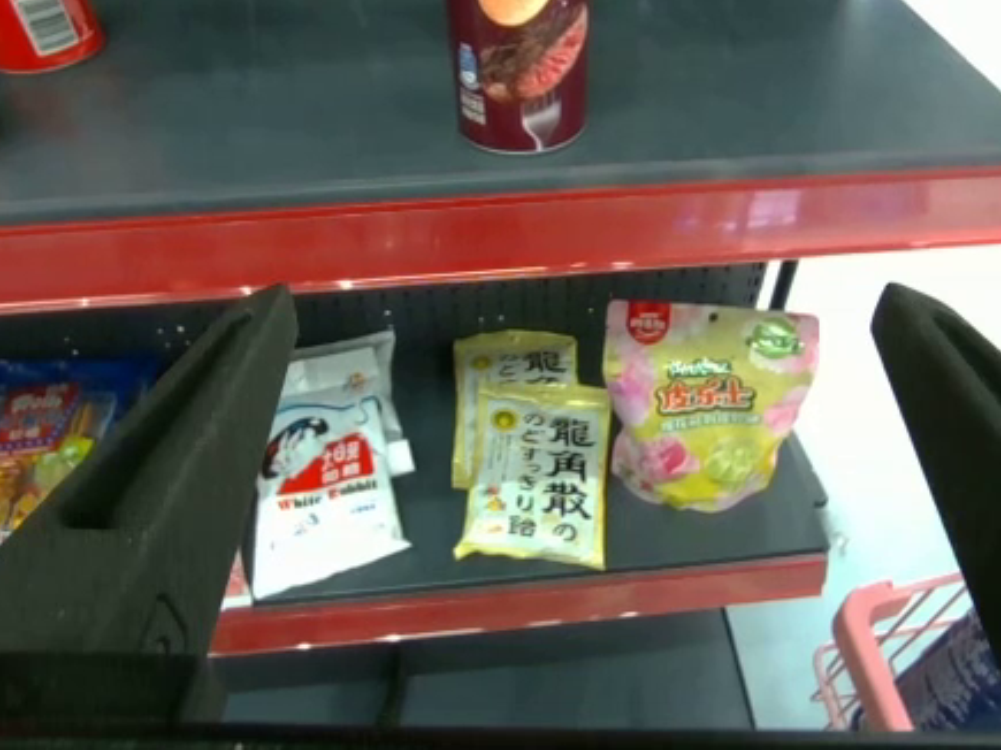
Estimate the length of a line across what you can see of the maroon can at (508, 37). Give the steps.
True size ≈ 6.2 cm
Edge pixels: (452, 37), (587, 37)
Size in pixels = 587 − 452 = 135 px
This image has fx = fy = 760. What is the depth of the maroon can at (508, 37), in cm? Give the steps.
Depth = focal length × true size ÷ size in pixels = 760 × 6.2 ÷ 135 = 34.9 cm
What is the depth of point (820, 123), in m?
0.387
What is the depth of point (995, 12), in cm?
255.3
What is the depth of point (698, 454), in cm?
66.4
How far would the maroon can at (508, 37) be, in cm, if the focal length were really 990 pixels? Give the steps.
Depth = focal length × true size ÷ size in pixels = 990 × 6.2 ÷ 135 = 45.5 cm
